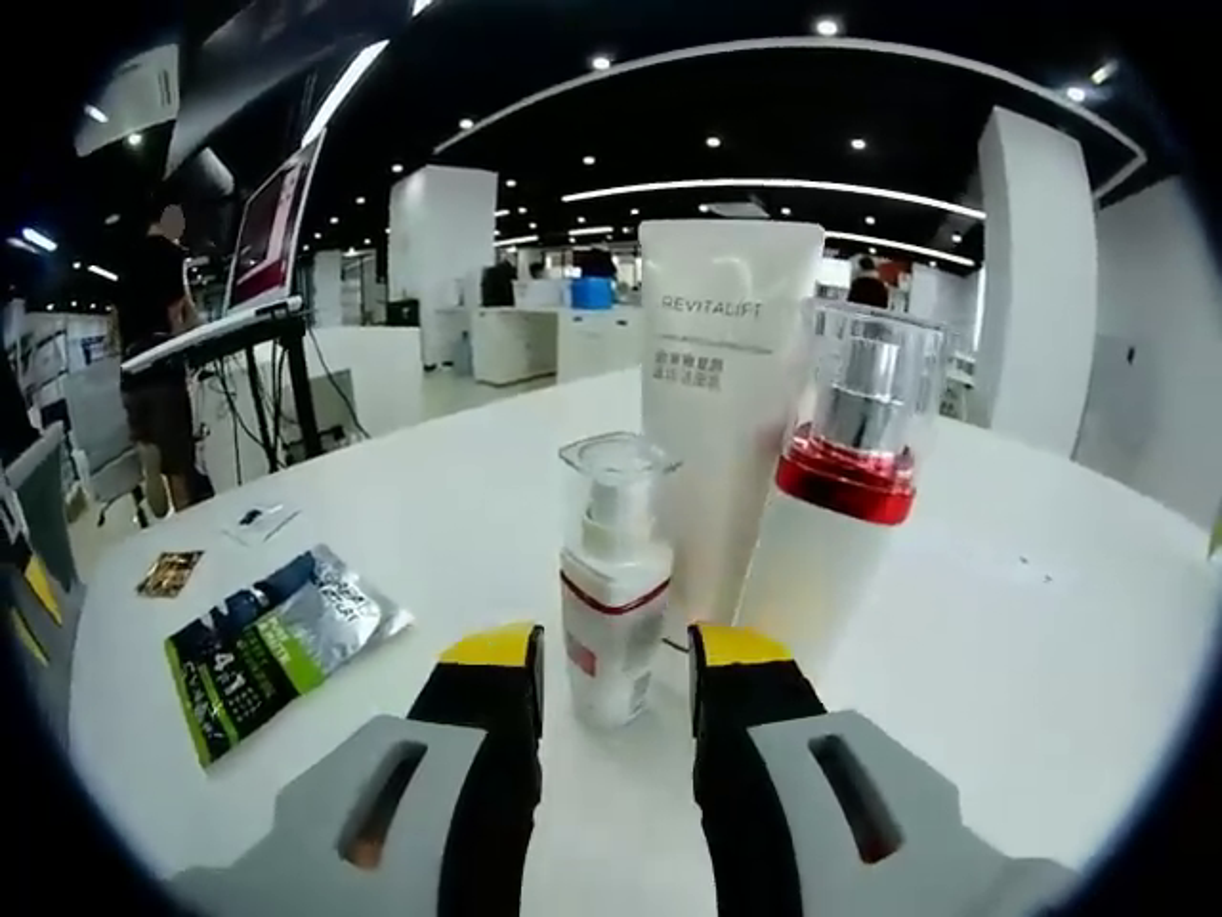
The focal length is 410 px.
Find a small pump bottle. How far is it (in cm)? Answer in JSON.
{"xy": [615, 604], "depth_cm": 10.6}
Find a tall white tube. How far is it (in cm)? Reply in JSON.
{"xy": [722, 430], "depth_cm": 11.3}
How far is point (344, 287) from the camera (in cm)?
415.2
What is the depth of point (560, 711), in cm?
14.7
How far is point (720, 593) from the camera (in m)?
0.129
